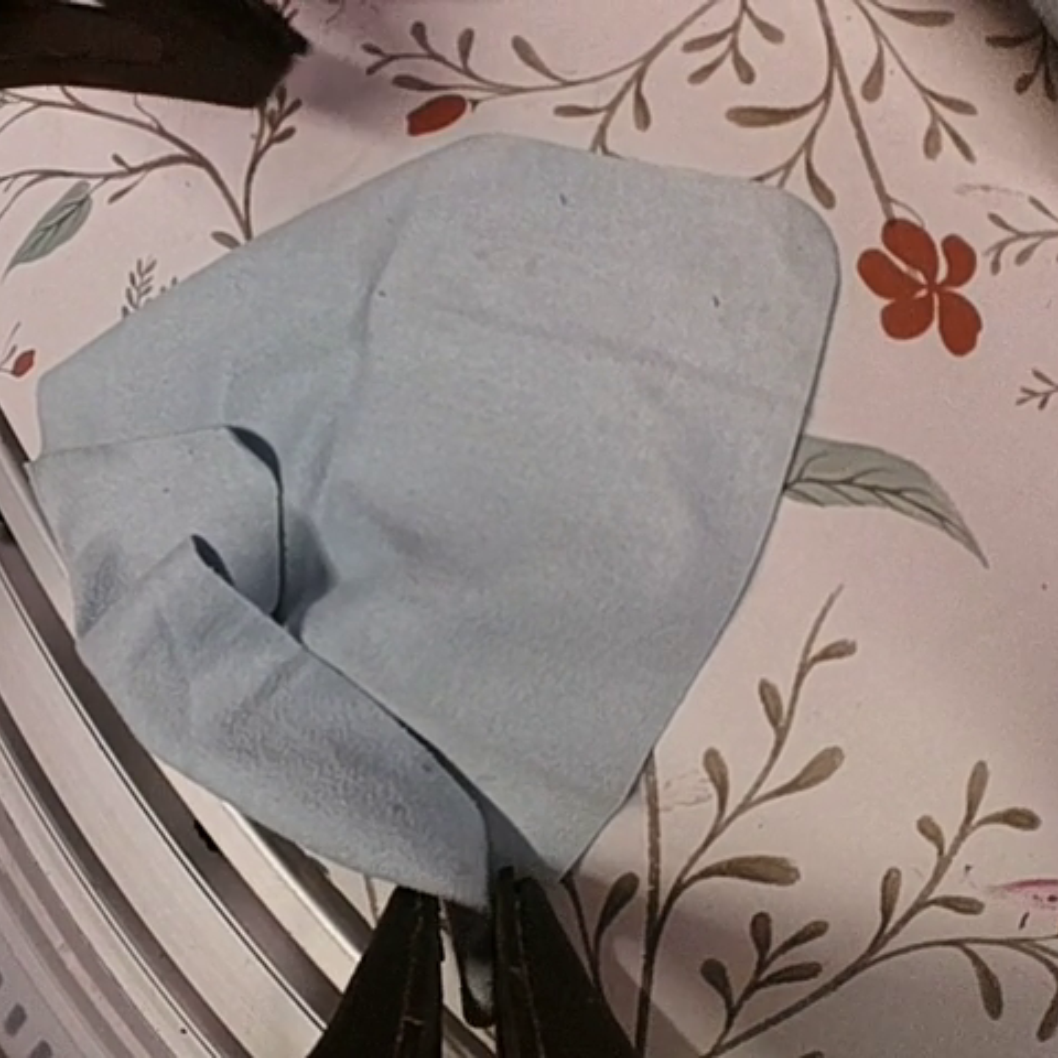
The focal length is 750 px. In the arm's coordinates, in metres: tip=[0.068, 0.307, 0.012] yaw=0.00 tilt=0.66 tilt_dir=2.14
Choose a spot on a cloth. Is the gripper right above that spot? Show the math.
Cloth: pixel (411, 497)
Spot straight below the gripper: (475, 899)
Gap right in the image ~ -0.008 m
Gap up in the image ~ 0.057 m
Image right, in the arm's axes = (cos(yaw), sin(yaw)) = (cos(0.00), sin(0.00)) = (1.000, 0.000)
Image up, in the arm's axes = (-sin(yaw), cos(yaw)) = (0.000, 1.000)
Move = gap right * image right + gap up * image up = -0.008 * (1.000, 0.000) + 0.057 * (0.000, 1.000) = (-0.008, 0.057) m
New position = tip + move = (0.068, 0.307) + (-0.008, 0.057) = (0.060, 0.364) m
Distance to move = sqrt((-0.008)**2 + 0.057**2) = 0.058 m
Lined up (within 0.02 m)? 0.058 >= 0.02, so no
